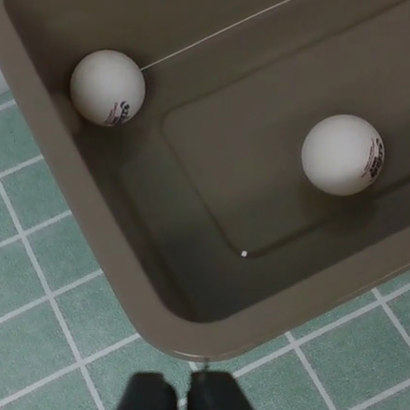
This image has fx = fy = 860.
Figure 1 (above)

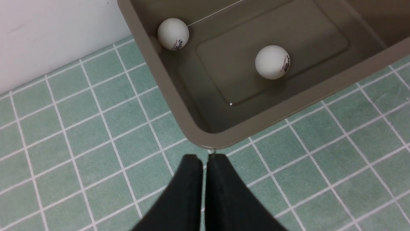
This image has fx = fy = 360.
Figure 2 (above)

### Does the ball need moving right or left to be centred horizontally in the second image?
Left.

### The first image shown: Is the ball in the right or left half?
Right.

